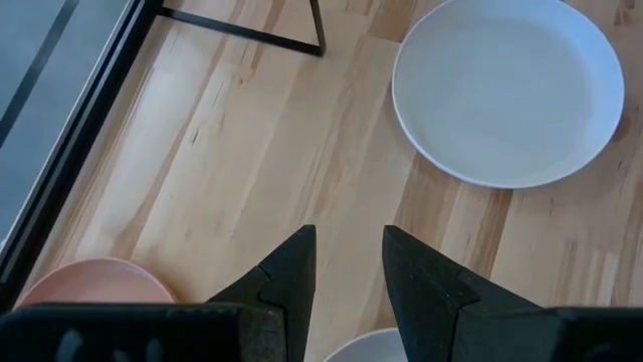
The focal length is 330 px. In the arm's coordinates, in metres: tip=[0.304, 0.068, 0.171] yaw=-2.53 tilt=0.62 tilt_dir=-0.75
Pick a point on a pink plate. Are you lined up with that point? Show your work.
Pink plate: pixel (94, 281)
Spot straight below the gripper: (367, 258)
Error right in the picture: about -0.258 m
Error up in the picture: about -0.021 m
Picture right, in the arm's axes = (cos(yaw), sin(yaw)) = (cos(-2.53), sin(-2.53)) = (-0.819, -0.574)
Picture up, in the arm's axes = (-sin(yaw), cos(yaw)) = (0.574, -0.819)
Move = error right * picture right + error up * picture up = -0.258 * (-0.819, -0.574) + (-0.021) * (0.574, -0.819) = (0.199, 0.165) m
Goal = tip + move = (0.304, 0.068) + (0.199, 0.165) = (0.503, 0.233) m
Length of the move = sqrt(0.199^2 + 0.165^2) = 0.259 m
Lined up (within 0.02 m)? 0.259 >= 0.02, so no
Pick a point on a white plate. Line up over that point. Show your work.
White plate: pixel (507, 75)
Spot straight below the gripper: (367, 258)
Error right in the picture: about 0.136 m
Error up in the picture: about 0.165 m
Picture right, in the arm's axes = (cos(yaw), sin(yaw)) = (cos(-2.53), sin(-2.53)) = (-0.819, -0.574)
Picture up, in the arm's axes = (-sin(yaw), cos(yaw)) = (0.574, -0.819)
Move = error right * picture right + error up * picture up = 0.136 * (-0.819, -0.574) + 0.165 * (0.574, -0.819) = (-0.017, -0.213) m
Goal = tip + move = (0.304, 0.068) + (-0.017, -0.213) = (0.287, -0.145) m
Length of the move = sqrt((-0.017)^2 + (-0.213)^2) = 0.214 m
Lined up before moving (within 0.02 m)? 0.214 >= 0.02, so no
